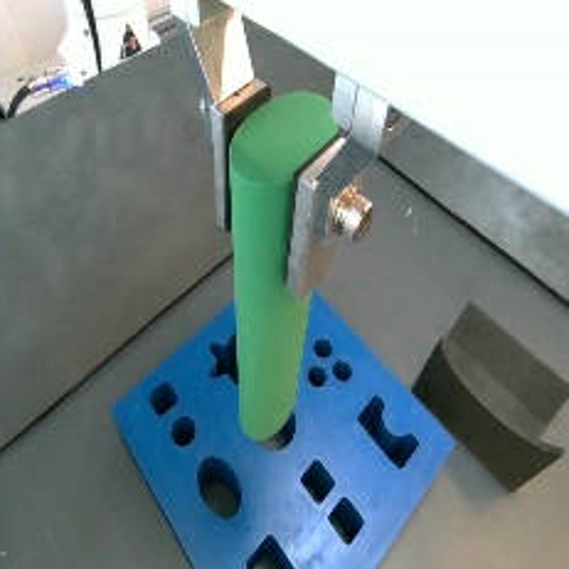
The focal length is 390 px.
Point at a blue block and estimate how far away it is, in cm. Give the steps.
Location: (309, 530)
Edge pixels: (186, 552), (386, 369)
Size in pixels = √((386 − 186)² + (552 − 369)²) = 271 px
True size ≈ 22.8 cm
Depth = focal length × true size ÷ size in pixels = 390 × 22.8 ÷ 271 = 32.8 cm
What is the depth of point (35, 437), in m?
0.400
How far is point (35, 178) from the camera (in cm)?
38.2
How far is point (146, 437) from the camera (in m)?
0.349
